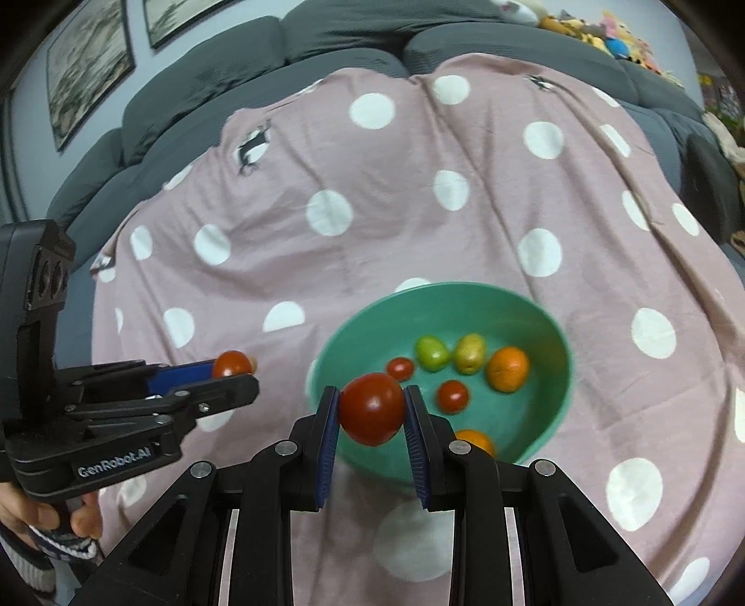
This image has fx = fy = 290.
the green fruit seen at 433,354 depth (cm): 29
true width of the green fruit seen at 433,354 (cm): 3
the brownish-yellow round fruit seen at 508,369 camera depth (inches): 9
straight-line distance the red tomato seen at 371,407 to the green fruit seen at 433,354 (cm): 19
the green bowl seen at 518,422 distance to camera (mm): 217
